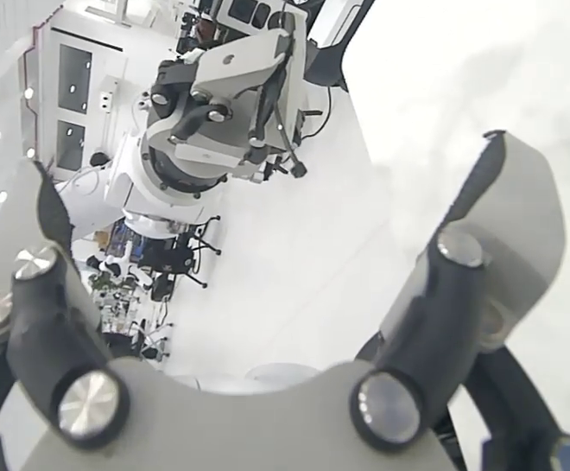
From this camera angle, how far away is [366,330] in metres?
1.636

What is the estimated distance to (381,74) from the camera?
42.2 centimetres

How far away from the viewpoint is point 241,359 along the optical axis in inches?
115.94

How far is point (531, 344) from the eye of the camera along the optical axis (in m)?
0.245

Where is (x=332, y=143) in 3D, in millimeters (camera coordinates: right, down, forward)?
(279, -544, 2154)

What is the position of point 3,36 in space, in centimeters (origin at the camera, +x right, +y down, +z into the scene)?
(-335.0, -234.0, 390.3)

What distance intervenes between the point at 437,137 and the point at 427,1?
0.156 m

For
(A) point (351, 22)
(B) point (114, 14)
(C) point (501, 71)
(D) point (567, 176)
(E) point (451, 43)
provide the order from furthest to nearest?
1. (B) point (114, 14)
2. (A) point (351, 22)
3. (E) point (451, 43)
4. (C) point (501, 71)
5. (D) point (567, 176)

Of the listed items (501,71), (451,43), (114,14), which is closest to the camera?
(501,71)

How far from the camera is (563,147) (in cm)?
23.3

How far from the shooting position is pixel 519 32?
0.264 m

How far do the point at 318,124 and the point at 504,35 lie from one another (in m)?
2.215

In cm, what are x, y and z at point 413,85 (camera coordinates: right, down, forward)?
(12.9, -15.0, 36.8)

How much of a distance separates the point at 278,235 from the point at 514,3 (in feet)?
8.195

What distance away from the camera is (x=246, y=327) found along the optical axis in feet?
9.812

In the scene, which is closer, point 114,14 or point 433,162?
point 433,162

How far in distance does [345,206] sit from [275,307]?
94.8 cm

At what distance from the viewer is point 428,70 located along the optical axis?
0.348m

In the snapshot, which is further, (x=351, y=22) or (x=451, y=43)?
(x=351, y=22)

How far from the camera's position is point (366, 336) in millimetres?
1630

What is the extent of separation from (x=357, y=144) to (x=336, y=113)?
0.388 m

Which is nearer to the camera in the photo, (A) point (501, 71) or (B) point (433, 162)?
(A) point (501, 71)

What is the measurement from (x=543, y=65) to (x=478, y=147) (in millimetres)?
67
